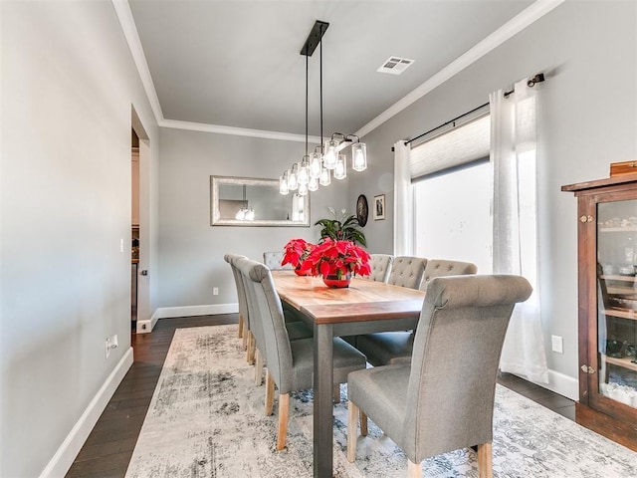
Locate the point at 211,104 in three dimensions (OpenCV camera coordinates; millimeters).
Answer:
(-1327, -1673, 4012)

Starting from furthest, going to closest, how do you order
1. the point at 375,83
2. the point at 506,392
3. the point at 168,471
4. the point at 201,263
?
the point at 201,263 > the point at 375,83 > the point at 506,392 > the point at 168,471

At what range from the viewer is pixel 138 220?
4.23m

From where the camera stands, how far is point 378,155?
462 centimetres

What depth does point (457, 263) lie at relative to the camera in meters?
2.15

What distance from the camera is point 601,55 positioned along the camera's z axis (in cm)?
202

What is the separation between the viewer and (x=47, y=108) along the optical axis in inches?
54.0

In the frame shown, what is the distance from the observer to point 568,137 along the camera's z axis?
7.23 ft

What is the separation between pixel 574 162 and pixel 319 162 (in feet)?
5.85

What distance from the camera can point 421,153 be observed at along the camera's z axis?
3.71 m

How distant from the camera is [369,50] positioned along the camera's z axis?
9.43ft

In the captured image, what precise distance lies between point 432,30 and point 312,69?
1.13 meters

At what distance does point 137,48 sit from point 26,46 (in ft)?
6.23

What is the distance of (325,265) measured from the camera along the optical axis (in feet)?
7.22

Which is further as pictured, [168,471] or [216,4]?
[216,4]

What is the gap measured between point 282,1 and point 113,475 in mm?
2934

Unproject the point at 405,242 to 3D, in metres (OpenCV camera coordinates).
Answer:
(1.03, 0.04, 3.83)

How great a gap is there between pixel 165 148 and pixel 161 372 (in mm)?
3242

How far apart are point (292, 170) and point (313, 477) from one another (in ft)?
8.05

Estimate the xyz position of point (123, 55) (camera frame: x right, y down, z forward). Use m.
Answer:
(-1.54, -1.45, 2.56)

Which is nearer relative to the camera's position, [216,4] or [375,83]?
[216,4]

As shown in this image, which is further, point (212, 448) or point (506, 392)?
point (506, 392)

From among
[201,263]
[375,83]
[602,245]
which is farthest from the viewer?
[201,263]
